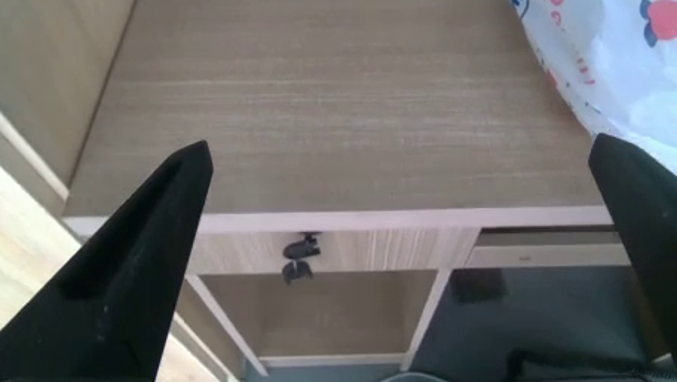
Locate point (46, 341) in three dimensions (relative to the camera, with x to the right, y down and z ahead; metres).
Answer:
(-0.044, 0.022, 0.074)

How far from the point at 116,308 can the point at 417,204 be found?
0.268 metres

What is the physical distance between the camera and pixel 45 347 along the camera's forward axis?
0.240ft

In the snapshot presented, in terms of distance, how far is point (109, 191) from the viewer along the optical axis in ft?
1.126

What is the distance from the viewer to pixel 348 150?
14.05 inches

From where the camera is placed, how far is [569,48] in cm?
31.0

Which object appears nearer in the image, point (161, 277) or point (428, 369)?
point (161, 277)

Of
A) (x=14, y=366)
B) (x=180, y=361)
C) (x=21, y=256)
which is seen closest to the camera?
(x=14, y=366)

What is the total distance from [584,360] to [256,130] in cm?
83.9

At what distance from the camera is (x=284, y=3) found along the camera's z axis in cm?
44.6

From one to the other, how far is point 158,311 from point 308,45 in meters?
0.352

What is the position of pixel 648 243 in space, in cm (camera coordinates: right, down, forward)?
(6.4, 1.1, 9.9)

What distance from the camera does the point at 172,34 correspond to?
42.2cm

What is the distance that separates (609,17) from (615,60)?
2.7cm

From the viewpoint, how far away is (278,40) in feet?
1.377

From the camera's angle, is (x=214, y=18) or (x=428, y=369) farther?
(x=428, y=369)

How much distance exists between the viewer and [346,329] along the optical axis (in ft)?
2.798

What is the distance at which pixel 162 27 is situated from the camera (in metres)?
0.428

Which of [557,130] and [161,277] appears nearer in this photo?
[161,277]

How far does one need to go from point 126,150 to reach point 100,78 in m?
0.075

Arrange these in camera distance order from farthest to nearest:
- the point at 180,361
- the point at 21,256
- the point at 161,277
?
the point at 180,361 > the point at 21,256 > the point at 161,277

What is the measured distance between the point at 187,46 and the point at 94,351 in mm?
381

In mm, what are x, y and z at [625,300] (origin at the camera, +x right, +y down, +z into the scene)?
(580, 221, 964)
